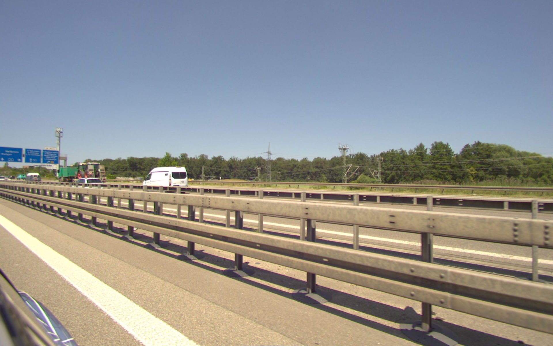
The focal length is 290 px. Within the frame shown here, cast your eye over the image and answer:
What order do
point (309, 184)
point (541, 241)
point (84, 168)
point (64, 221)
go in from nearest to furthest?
point (541, 241), point (64, 221), point (309, 184), point (84, 168)

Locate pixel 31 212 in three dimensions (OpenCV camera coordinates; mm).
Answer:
(-10807, 1743, 12920)

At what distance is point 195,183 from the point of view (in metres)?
22.5

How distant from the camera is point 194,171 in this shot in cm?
2260

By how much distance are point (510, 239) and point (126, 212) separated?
1311cm

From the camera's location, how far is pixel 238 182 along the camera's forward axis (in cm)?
3929

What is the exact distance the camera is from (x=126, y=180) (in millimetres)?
72602

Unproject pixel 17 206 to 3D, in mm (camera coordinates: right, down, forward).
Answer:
(-13690, 1801, 15416)

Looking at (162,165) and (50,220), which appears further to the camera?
(162,165)

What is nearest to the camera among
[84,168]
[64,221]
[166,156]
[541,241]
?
[541,241]

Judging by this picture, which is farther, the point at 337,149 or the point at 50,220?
the point at 337,149

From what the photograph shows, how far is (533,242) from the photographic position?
81.2 inches

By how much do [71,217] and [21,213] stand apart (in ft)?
12.5

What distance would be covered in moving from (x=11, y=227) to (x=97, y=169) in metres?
41.6

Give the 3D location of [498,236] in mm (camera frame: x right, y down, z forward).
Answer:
(1733, 474, 2196)

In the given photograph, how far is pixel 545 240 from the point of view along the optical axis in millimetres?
2044

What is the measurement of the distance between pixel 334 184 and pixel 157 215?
830 inches

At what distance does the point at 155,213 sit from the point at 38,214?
179 inches

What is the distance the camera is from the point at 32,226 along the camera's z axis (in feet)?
28.8

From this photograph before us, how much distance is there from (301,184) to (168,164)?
128ft

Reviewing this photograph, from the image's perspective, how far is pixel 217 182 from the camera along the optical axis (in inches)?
1660

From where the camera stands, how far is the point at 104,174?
45859 mm

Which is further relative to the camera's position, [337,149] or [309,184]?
[337,149]
